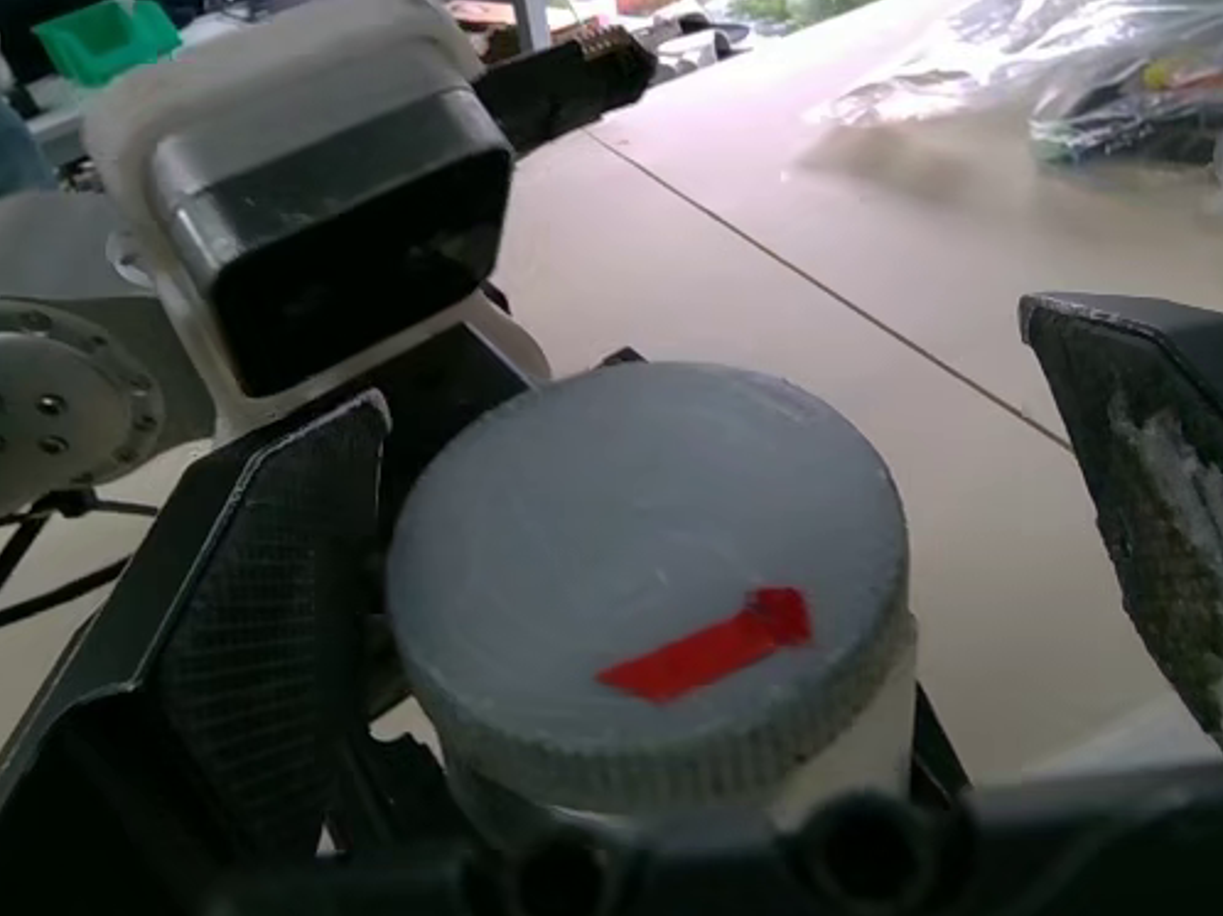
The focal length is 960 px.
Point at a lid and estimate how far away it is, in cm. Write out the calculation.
Pixel: (647, 566)
Endpoints: (395, 626), (906, 545)
Apparent size = √((906 - 395)² + (626 - 545)²) = 517 px
True size ≈ 4.4 cm
Depth = focal length · true size / apparent size = 960 · 4.4 / 517 = 8.2 cm
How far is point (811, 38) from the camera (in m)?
0.687
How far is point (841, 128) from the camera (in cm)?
55.3
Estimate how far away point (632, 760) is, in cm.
7.1
